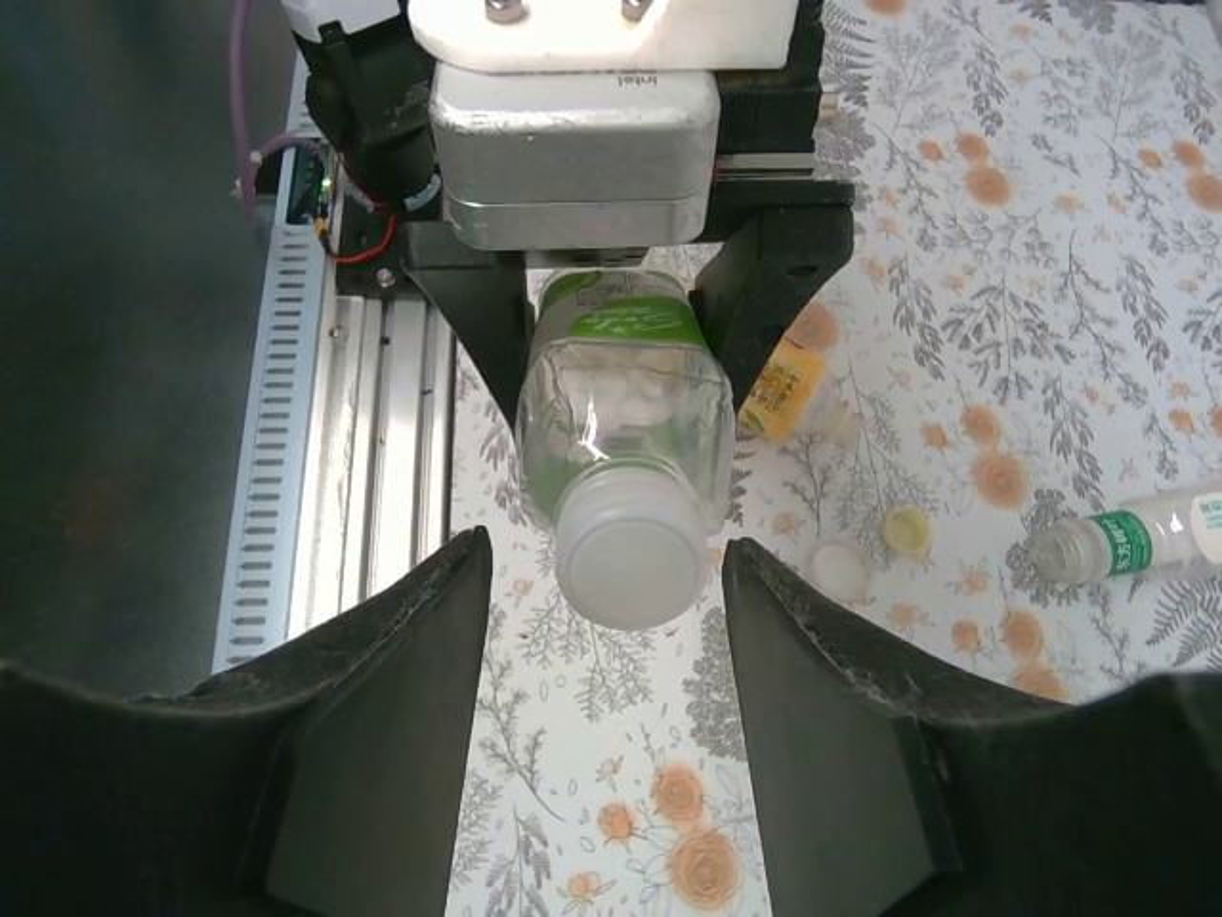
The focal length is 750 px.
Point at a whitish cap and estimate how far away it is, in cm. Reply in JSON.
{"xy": [631, 572], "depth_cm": 15.2}
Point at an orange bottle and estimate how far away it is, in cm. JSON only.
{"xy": [783, 392], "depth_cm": 46.8}
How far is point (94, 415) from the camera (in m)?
0.478
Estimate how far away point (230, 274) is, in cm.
52.3
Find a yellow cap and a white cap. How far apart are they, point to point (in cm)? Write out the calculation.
Yellow cap: pixel (907, 530), depth ≈ 50.6 cm
White cap: pixel (837, 562), depth ≈ 49.3 cm
Gap in the image plane ≈ 5.5 cm
Depth gap = 50.6 - 49.3 = 1.3 cm
Distance = sqrt(gap in the image plane^2 + depth gap^2) = sqrt(5.5^2 + 1.3^2) = 5.7 cm
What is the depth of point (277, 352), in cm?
50.6
